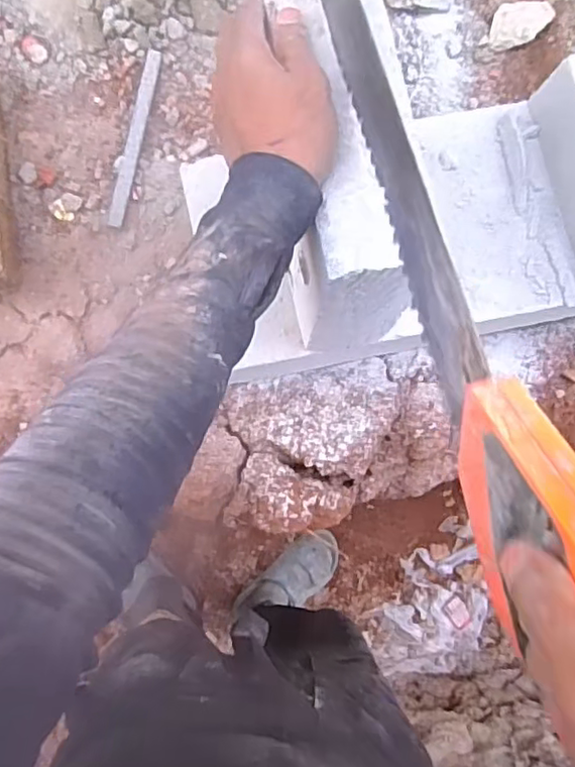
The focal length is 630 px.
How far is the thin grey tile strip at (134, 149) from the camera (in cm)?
63.3
